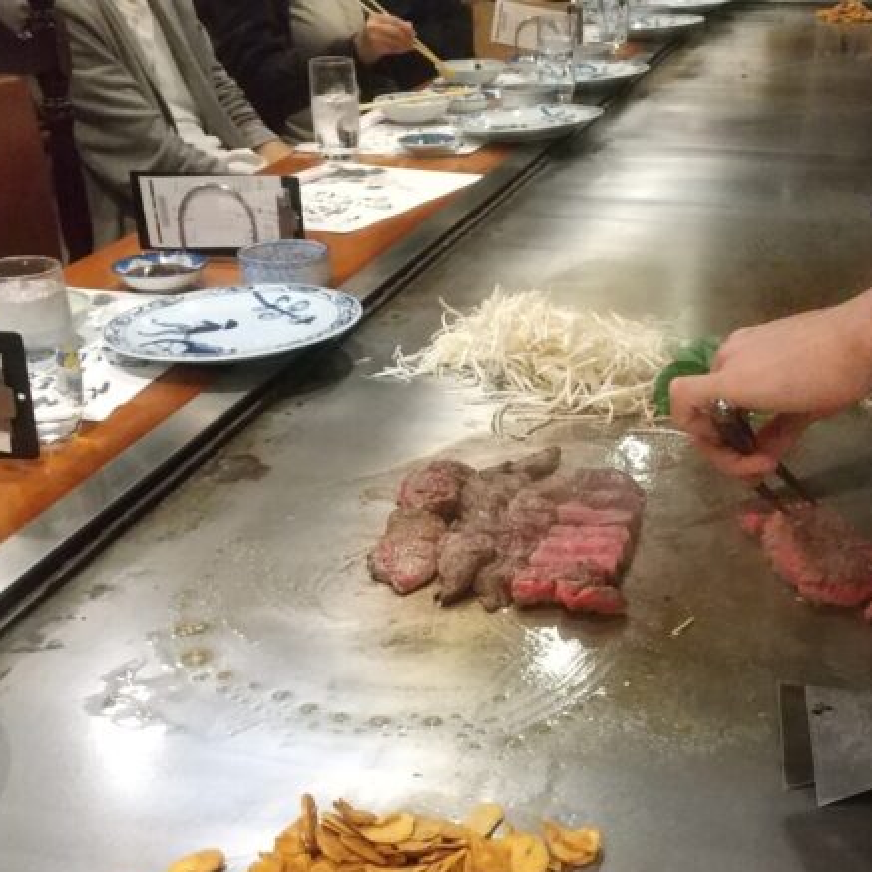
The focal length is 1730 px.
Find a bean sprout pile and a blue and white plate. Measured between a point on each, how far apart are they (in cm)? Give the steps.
Bean sprout pile: at (545, 360), depth ≈ 141.0 cm
Blue and white plate: at (232, 324), depth ≈ 147.2 cm
Difference across the image ≈ 26.9 cm
Depth difference = 147.2 − 141.0 = 6.2 cm
Total distance = √(difference across the image² + depth difference²) = √(26.9² + 6.2²) = 27.6 cm
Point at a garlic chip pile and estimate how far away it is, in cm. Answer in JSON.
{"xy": [412, 869], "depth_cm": 90.5}
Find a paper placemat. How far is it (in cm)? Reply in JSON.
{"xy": [370, 192], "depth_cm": 194.3}
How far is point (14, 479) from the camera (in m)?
1.256
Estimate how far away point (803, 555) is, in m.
1.136
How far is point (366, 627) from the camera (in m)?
1.103
